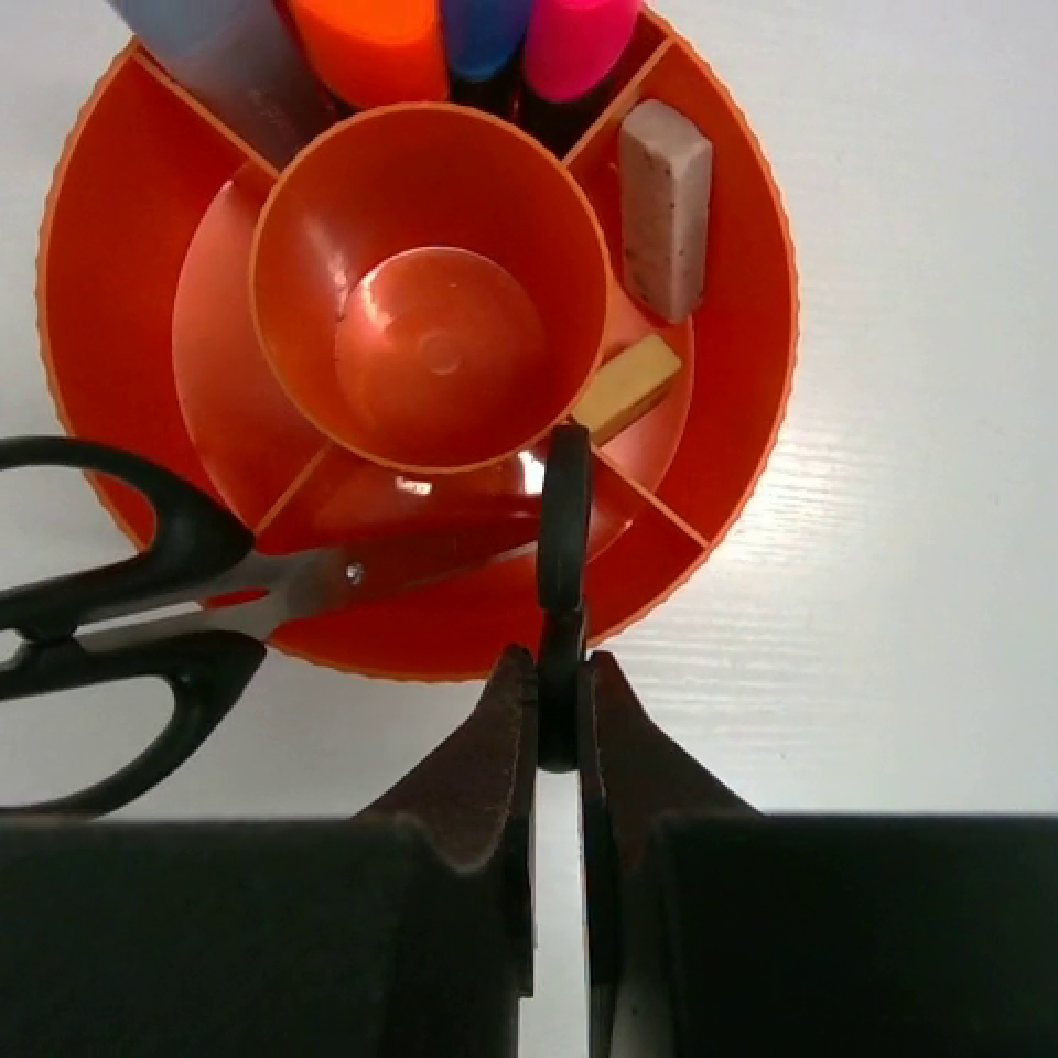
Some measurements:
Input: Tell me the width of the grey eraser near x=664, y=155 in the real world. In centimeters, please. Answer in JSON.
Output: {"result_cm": 2.0}
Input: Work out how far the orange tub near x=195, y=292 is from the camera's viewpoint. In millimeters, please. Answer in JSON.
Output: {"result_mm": 208}
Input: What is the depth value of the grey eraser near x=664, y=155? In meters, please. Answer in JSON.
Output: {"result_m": 0.179}
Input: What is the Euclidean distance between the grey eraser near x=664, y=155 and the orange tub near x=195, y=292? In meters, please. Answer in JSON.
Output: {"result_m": 0.116}
